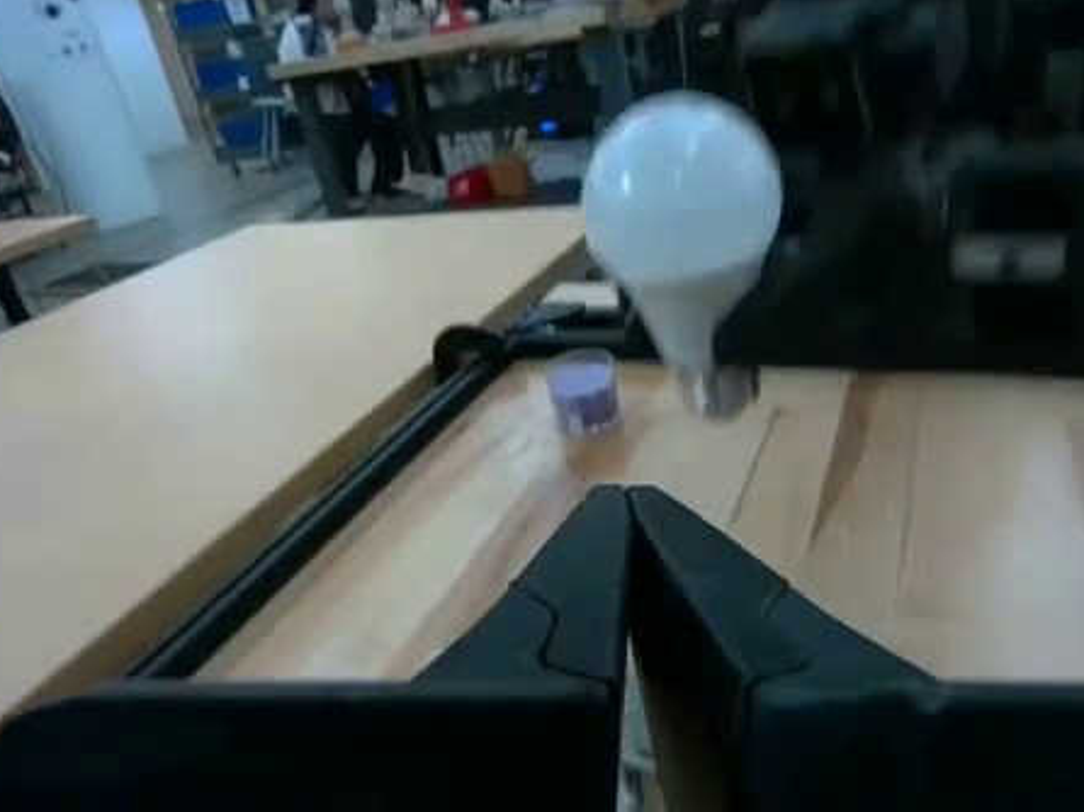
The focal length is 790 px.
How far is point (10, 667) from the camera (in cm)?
43.1
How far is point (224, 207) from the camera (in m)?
5.123
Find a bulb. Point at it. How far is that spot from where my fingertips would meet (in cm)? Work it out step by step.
Where the fingertips would meet: at (626, 519), depth ≈ 11.0 cm
Bulb: at (684, 190), depth ≈ 21.3 cm
Forward = object depth - fingertip depth = 21.3 - 11.0 = 10.3 cm
Right of the fingertips ≈ 2.5 cm
Down from the fingertips ≈ -7.1 cm
Distance = sqrt(forward^2 + right^2 + down^2) = sqrt(10.3^2 + 2.5^2 + (-7.1)^2) = 12.8 cm
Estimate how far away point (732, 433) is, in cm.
53.7
